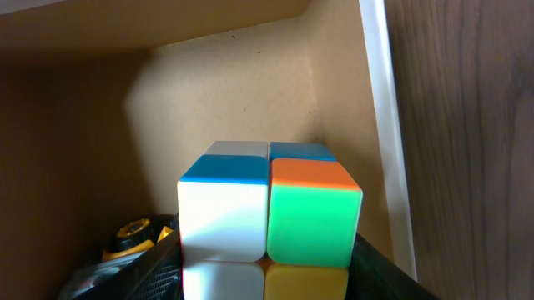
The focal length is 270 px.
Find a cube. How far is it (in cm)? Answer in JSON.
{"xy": [315, 192], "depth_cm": 7.4}
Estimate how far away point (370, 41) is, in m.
0.095
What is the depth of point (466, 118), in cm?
20.0
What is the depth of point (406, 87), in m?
0.194
